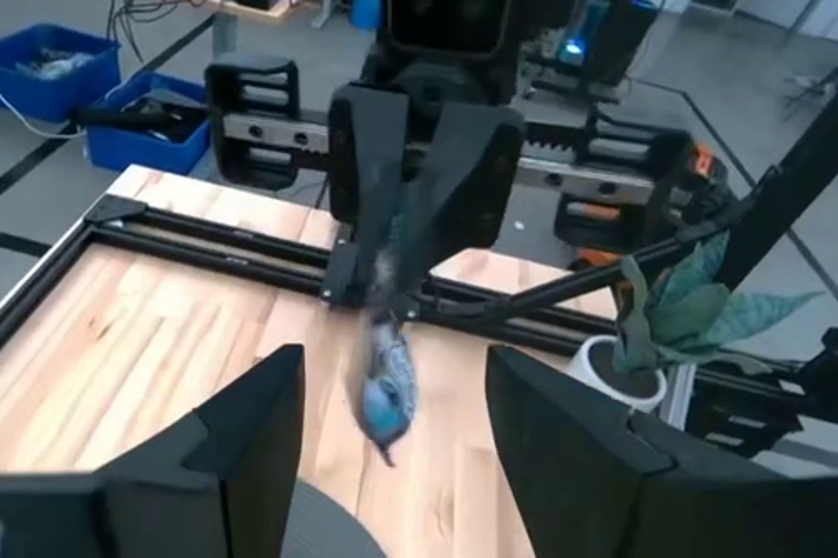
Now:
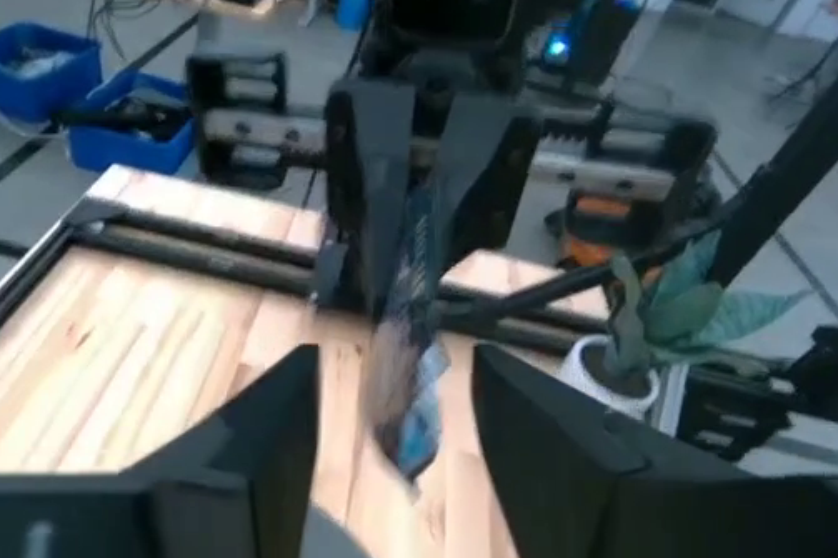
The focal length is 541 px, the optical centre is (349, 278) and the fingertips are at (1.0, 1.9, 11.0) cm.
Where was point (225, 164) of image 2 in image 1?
[240, 165]
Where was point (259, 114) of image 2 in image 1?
[270, 118]
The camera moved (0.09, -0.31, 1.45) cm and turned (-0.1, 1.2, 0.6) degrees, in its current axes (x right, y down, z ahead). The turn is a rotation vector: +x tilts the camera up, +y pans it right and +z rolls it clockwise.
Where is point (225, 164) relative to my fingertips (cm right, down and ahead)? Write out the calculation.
In image 1: (240, 165)
Lens distortion: small
Corrected for the turn = (240, 165) rotated by (0.1, -1.2, -0.6) degrees = (227, 165)
Parallax in x = 227 − 225 = 2 px, too small to triangulate
Depth ≈ 22.7 cm
Right of the camera = (x − centre x) × depth ÷ focal length = (225 − 349) × 22.7 ÷ 541 = -5.2 cm
Down from the camera = (y − centre y) × depth ÷ focal length = (164 − 278) × 22.7 ÷ 541 = -4.8 cm
From the fingertips = (right, down, depth) − fingertips = (-5.2, -4.8, 22.7) − (1.0, 1.9, 11.0) = (-6.2, -6.7, 11.7) cm
Between the fingers? no
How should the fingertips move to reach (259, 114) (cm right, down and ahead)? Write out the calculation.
In image 1: (270, 118)
Lens distortion: small
Corrected for the turn = (270, 118) rotated by (0.1, -1.2, -0.6) degrees = (257, 117)
Parallax in y = 117 − 114 = 3 px, too small to triangulate
Depth ≈ 20.5 cm
Right of the camera = (x − centre x) × depth ÷ focal length = (259 − 349) × 20.5 ÷ 541 = -3.4 cm
Down from the camera = (y − centre y) × depth ÷ focal length = (114 − 278) × 20.5 ÷ 541 = -6.2 cm
From the fingertips = (right, down, depth) − fingertips = (-3.4, -6.2, 20.5) − (1.0, 1.9, 11.0) = (-4.4, -8.1, 9.5) cm
Between the fingers? no
